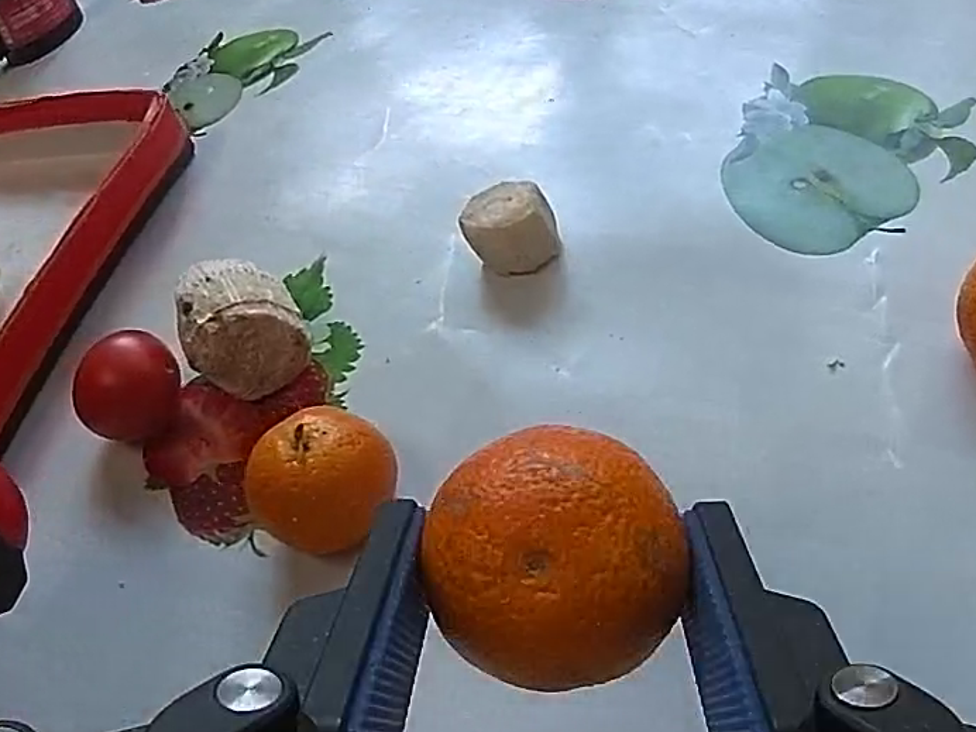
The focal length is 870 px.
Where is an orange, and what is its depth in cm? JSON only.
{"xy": [553, 554], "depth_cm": 10.2}
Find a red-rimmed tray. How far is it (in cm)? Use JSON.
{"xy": [20, 351], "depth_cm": 24.0}
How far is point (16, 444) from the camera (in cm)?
24.0
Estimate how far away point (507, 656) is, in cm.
10.4
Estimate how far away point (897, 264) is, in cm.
22.7
